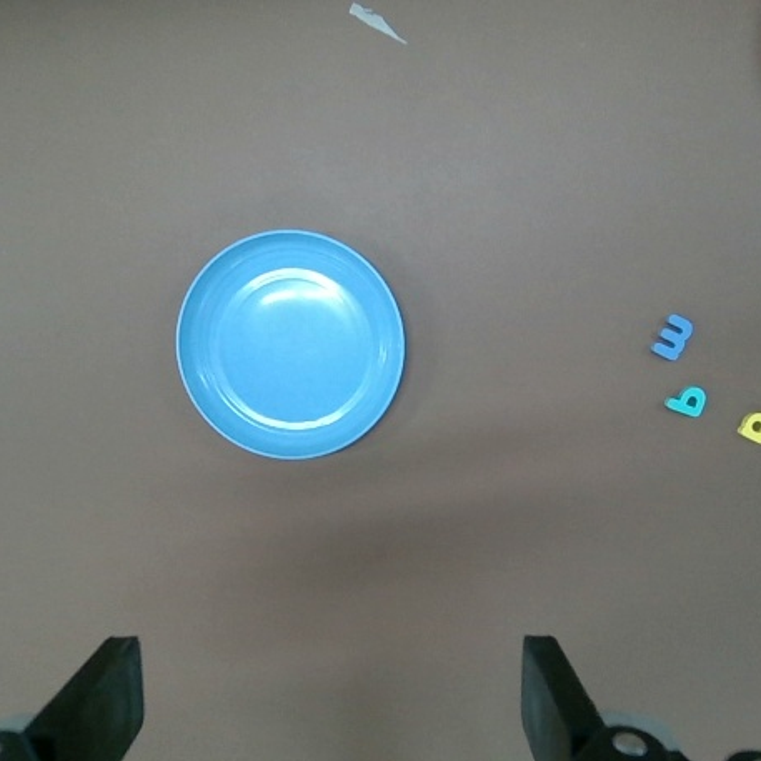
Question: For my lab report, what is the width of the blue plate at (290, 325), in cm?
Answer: 19.6 centimetres

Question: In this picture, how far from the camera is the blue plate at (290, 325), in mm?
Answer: 571 millimetres

